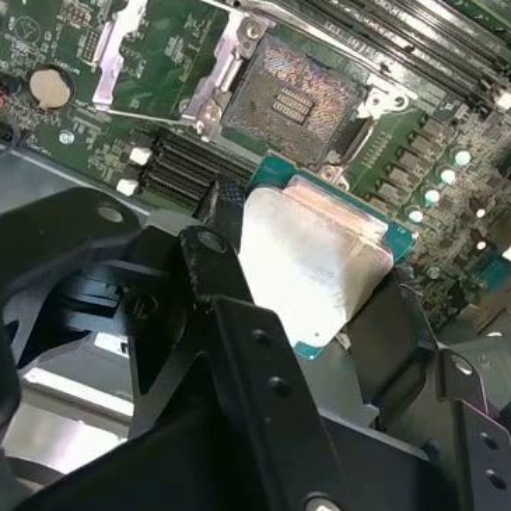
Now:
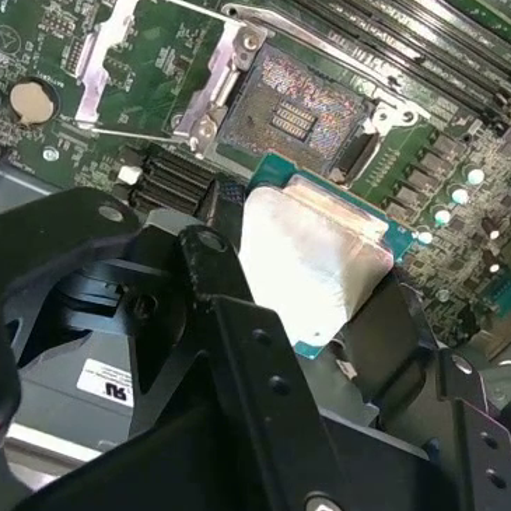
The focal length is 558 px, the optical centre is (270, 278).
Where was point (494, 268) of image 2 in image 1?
[481, 245]
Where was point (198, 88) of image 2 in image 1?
[204, 75]
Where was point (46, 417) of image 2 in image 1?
[70, 365]
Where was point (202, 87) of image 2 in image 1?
[208, 74]
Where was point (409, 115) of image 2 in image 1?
[400, 100]
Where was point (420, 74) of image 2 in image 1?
[410, 62]
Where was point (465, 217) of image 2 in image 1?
[453, 197]
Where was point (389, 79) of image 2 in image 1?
[381, 66]
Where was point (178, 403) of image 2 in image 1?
on the gripper
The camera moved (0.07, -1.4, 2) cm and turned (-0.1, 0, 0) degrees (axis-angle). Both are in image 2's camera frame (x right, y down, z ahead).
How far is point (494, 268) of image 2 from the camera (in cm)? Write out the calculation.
Same point in image 1: (481, 245)
Lens distortion: small
Corrected for the turn = (481, 245) rotated by (0.1, 0, 0) degrees = (481, 244)
Shift in y = 244 - 268 = -24 px
Pixels from centre = 244 - 278 = -34 px
Depth = (focal length * move down - pixels from centre * move ahead) / shift = (558 * (-1.4) - (-34) * 2) / (-24) = (-781.2 - (-68)) / (-24) = -713.2 / (-24) = 29.7 cm
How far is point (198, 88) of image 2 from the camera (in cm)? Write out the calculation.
Same point in image 1: (204, 75)
Lens distortion: small
Corrected for the turn = (204, 75) rotated by (0.1, 0, 0) degrees = (204, 74)
Shift in y = 74 - 88 = -14 px
Pixels from centre = 74 - 278 = -204 px
Depth = (focal length * move down - pixels from centre * move ahead) / shift = (558 * (-1.4) - (-204) * 2) / (-14) = (-781.2 - (-408)) / (-14) = -373.2 / (-14) = 26.7 cm
